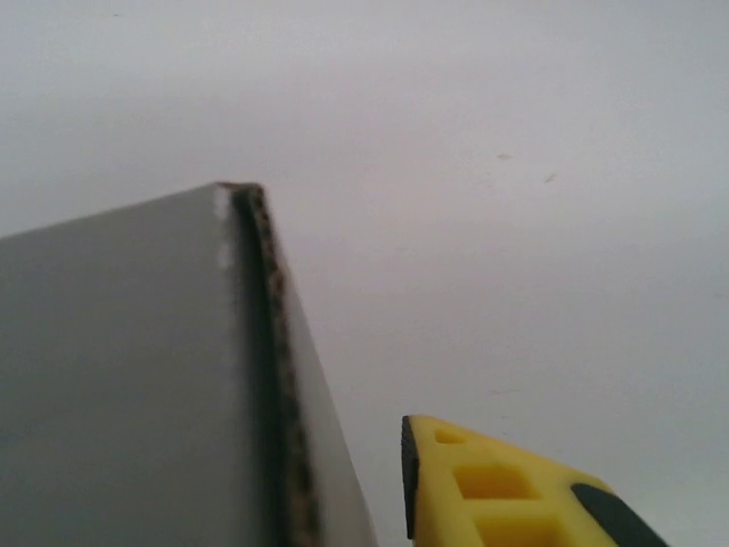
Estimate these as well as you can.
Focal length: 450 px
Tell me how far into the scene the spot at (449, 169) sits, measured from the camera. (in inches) Approx. 9.5in.
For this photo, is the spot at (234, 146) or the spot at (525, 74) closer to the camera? The spot at (234, 146).
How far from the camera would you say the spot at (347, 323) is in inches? Approx. 7.8in.
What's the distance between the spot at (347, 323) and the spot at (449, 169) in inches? Approx. 4.1in.
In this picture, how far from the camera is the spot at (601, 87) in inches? Approx. 11.2in.
